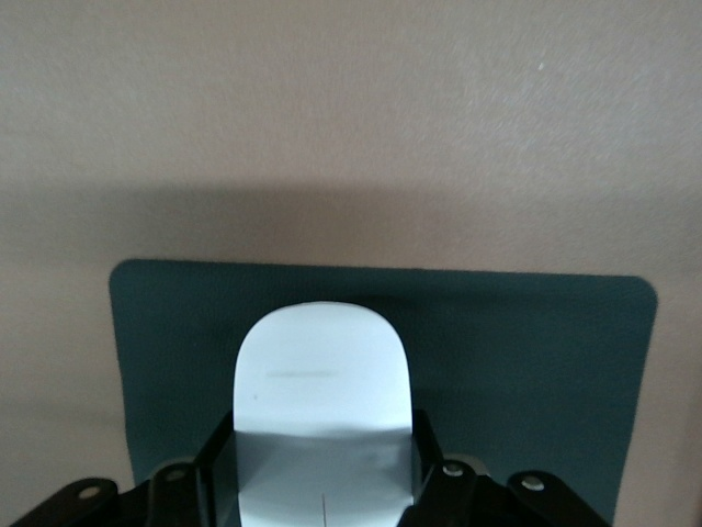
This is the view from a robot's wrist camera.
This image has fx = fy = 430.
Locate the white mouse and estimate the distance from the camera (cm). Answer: x=324, y=384, 13.9 centimetres
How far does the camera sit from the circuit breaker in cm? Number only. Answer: Not found.
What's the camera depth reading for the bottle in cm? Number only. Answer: Not in the image.
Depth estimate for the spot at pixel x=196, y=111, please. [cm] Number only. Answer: 14.9
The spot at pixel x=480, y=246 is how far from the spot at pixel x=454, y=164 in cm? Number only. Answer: 3.1
